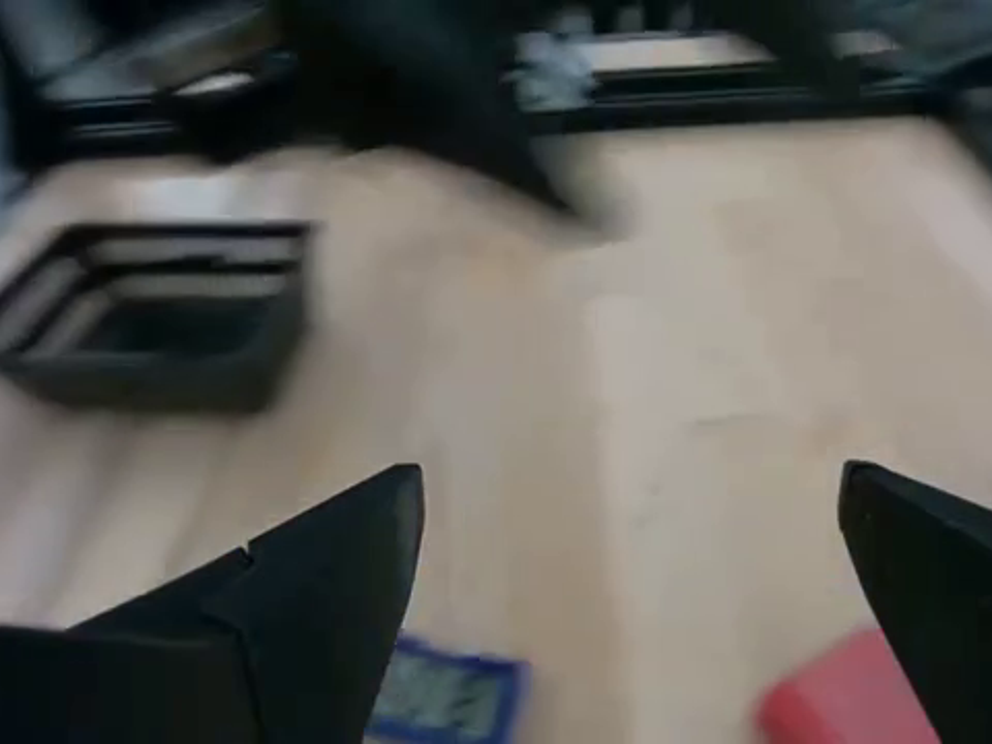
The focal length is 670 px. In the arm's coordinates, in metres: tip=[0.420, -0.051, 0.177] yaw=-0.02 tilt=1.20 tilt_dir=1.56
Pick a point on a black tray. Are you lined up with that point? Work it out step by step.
Black tray: pixel (162, 313)
Spot straight below the gripper: below the image
Offset right in the image ~ -0.257 m
Offset up in the image ~ 0.252 m
Image right, in the arm's axes = (cos(yaw), sin(yaw)) = (cos(-0.02), sin(-0.02)) = (1.000, -0.020)
Image up, in the arm's axes = (-sin(yaw), cos(yaw)) = (0.020, 1.000)
Move = offset right * image right + offset up * image up = -0.257 * (1.000, -0.020) + 0.252 * (0.020, 1.000) = (-0.252, 0.257) m
Target = tip + move = (0.420, -0.051) + (-0.252, 0.257) = (0.168, 0.206) m
Length of the move = sqrt((-0.252)**2 + 0.257**2) = 0.360 m
Lined up (within 0.02 m)? 0.360 >= 0.02, so no
